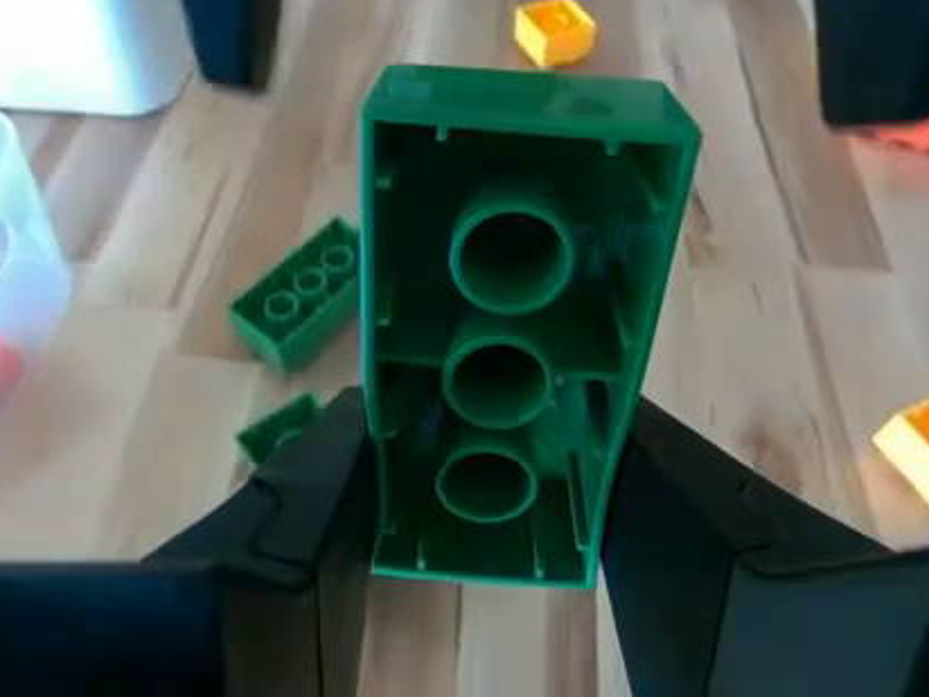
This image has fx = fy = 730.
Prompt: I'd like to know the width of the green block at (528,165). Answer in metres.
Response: Roughly 0.031 m.

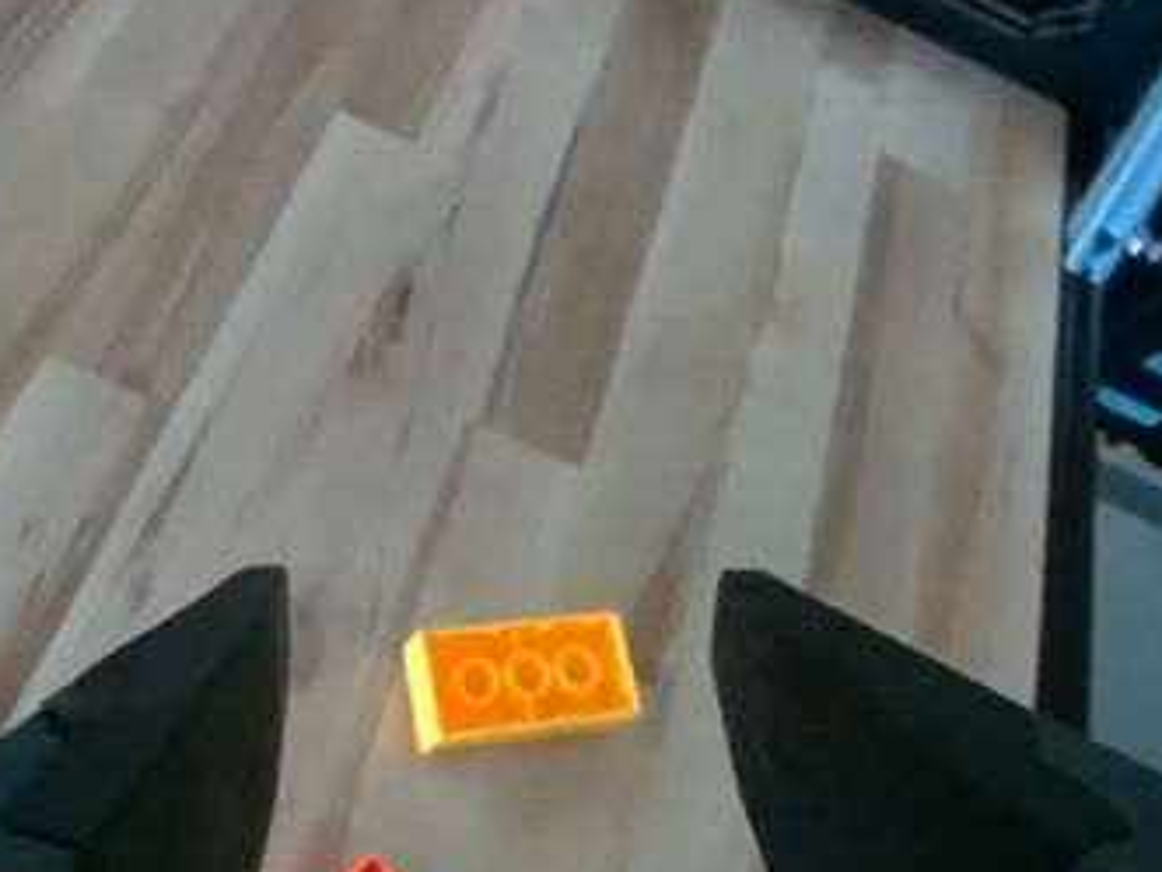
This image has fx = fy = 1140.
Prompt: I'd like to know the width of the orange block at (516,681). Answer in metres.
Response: Roughly 0.033 m.

